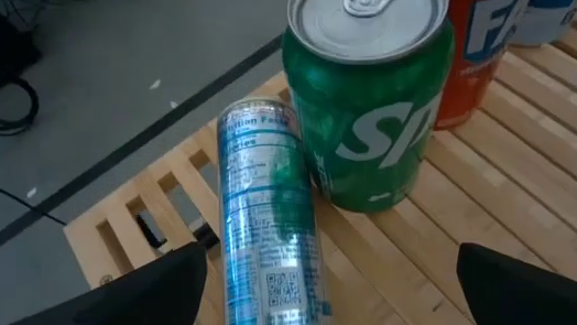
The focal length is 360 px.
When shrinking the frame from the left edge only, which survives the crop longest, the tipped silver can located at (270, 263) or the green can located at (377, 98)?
The green can
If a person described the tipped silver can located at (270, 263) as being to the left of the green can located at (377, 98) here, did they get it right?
Yes
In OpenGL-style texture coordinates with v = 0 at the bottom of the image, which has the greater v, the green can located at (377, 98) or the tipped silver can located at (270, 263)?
The green can
